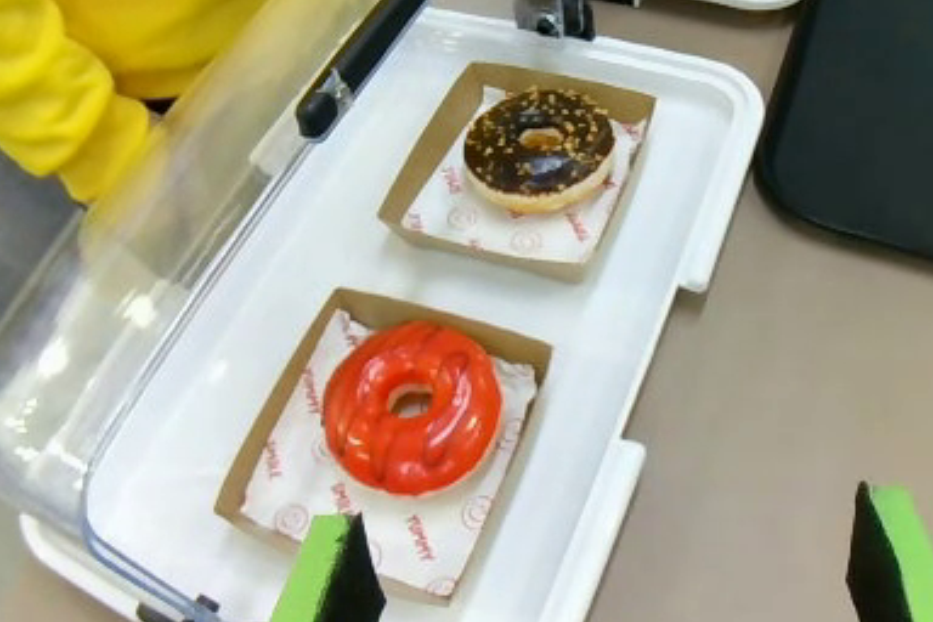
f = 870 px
The red-glazed donut seen at 402,455 lies at roughly 41 cm from the camera.
The chocolate donut seen at 540,146 is approximately 9 cm in width.
The real width of the red-glazed donut seen at 402,455 is roughly 9 cm.
